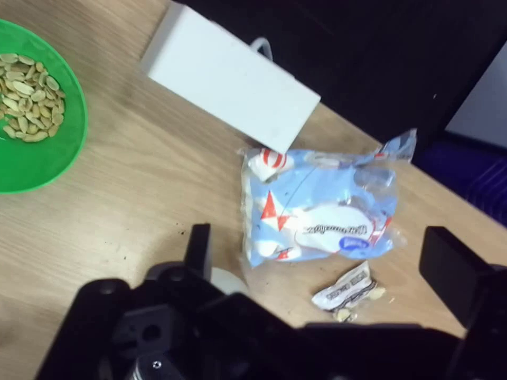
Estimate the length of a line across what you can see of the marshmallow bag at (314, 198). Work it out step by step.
True span: about 18.2 cm
Opposite edges: (242, 204), (396, 193)
Span in pixels = sqrt((396 - 242)^2 + (204 - 193)^2) = 154 px
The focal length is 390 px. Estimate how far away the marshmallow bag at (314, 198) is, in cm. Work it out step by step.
Distance = focal length * true span / span in pixels = 390 * 18.2 / 154 = 46.1 cm
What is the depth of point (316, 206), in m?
0.44
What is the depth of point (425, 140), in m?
1.40
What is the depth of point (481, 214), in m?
0.59
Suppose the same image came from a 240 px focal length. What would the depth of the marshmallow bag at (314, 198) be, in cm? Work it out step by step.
Distance = focal length * true span / span in pixels = 240 * 18.2 / 154 = 28.4 cm
